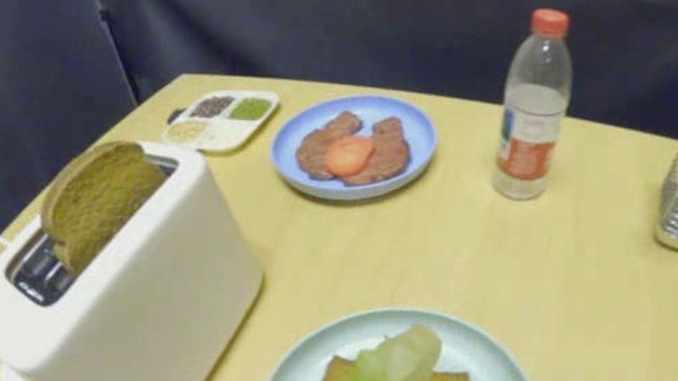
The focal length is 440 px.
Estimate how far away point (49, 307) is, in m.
0.192
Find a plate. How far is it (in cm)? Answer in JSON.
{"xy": [367, 105], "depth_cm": 59.4}
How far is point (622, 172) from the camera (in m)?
0.512
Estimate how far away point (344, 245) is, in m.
0.439
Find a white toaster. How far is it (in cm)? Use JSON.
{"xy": [112, 335], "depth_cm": 21.9}
